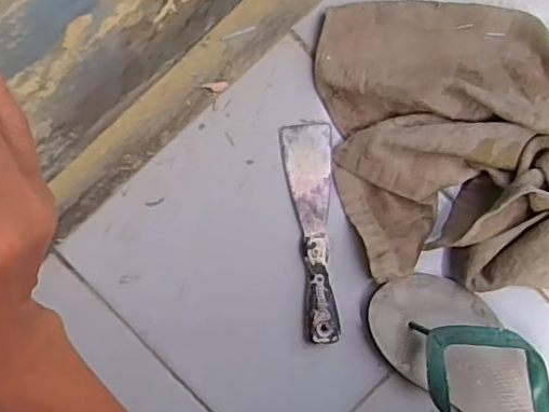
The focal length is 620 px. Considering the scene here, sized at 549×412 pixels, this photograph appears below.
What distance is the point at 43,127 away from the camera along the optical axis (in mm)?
453

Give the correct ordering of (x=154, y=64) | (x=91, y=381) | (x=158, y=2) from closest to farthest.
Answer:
(x=91, y=381) → (x=158, y=2) → (x=154, y=64)

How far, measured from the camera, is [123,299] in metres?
0.57

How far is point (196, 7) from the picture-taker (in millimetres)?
499

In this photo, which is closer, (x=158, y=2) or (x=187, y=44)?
(x=158, y=2)

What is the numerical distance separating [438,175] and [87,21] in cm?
33.6

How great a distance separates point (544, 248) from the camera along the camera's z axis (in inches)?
21.06

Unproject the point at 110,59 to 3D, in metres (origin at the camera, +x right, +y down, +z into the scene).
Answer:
(-0.118, -0.105, 0.443)

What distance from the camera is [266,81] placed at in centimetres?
58.3

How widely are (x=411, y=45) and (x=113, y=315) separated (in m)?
0.37

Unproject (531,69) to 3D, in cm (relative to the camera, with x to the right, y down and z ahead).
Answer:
(23.9, -12.7, 56.8)

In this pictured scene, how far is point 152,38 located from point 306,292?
0.858 ft

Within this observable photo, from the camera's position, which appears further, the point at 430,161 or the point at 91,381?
the point at 430,161

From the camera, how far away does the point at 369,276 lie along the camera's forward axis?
1.864 feet

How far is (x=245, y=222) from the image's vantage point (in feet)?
1.88

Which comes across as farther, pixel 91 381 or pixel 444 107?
pixel 444 107

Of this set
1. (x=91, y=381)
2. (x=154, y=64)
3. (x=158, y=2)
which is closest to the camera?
(x=91, y=381)

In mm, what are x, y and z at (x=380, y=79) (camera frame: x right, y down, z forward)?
(97, -116, 560)

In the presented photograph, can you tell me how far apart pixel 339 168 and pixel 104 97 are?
0.727ft

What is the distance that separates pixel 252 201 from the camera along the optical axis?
575 mm

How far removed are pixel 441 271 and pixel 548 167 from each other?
0.13m

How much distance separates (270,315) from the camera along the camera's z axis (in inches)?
22.62

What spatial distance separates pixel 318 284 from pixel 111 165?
21.9cm
